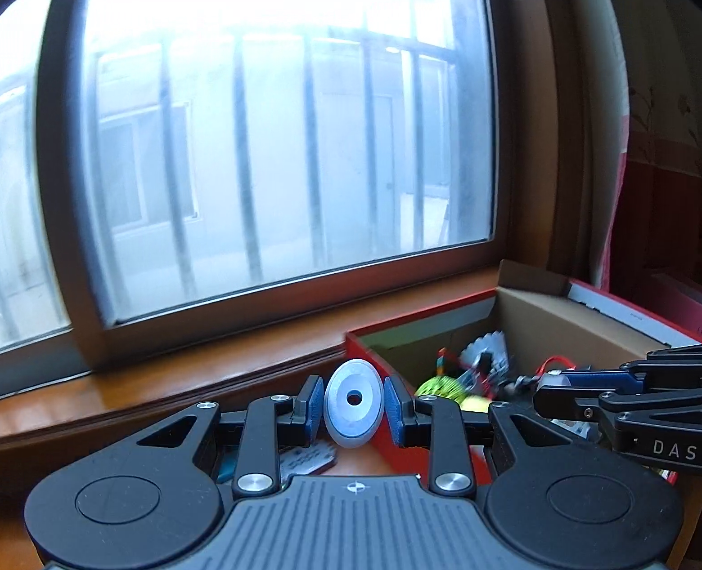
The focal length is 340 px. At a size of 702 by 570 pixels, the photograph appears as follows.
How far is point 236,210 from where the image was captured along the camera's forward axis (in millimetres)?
513

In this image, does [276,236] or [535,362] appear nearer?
[535,362]

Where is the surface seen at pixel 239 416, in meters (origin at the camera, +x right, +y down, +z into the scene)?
(-0.035, 0.041, 0.095)

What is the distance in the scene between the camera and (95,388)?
29.5cm

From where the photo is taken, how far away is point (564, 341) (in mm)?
357

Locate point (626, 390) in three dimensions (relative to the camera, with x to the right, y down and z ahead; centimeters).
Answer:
(16.4, 6.1, 14.4)

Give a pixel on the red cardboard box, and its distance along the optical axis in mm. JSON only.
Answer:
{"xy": [438, 315], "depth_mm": 408}

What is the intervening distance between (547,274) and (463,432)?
0.549 metres

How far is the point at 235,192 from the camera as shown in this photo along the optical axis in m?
0.504

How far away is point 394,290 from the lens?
52.0 centimetres

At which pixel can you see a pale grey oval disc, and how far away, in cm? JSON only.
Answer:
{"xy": [353, 410], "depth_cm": 13.9}

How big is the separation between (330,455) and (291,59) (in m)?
0.582

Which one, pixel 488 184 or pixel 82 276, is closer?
pixel 82 276

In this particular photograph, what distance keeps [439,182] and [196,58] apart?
1.757 ft

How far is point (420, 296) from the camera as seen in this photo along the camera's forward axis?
0.495 m

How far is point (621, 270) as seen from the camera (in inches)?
22.22

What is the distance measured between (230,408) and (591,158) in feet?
2.543

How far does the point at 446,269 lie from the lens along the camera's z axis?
0.567 meters

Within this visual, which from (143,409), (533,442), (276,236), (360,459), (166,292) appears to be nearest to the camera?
(533,442)
